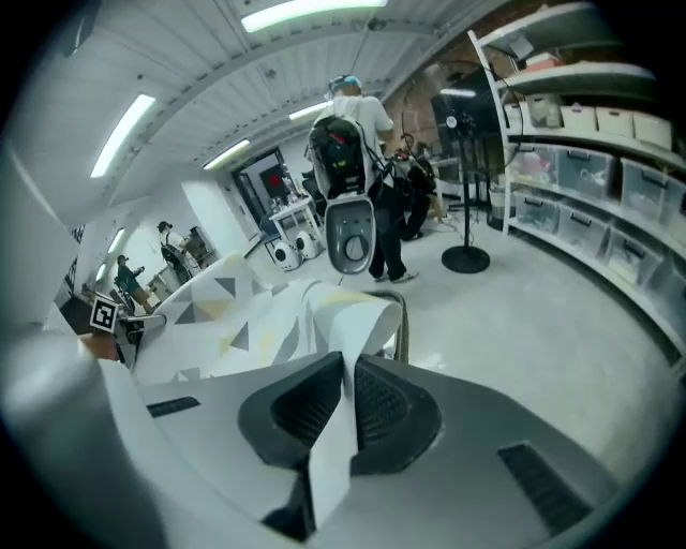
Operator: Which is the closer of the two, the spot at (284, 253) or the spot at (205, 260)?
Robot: The spot at (284, 253)
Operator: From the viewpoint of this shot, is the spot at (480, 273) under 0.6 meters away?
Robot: No
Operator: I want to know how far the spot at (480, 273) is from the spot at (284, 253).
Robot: 2.17 meters
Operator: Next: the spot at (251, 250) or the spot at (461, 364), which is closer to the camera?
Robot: The spot at (461, 364)
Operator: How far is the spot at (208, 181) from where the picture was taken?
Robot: 3.11 meters
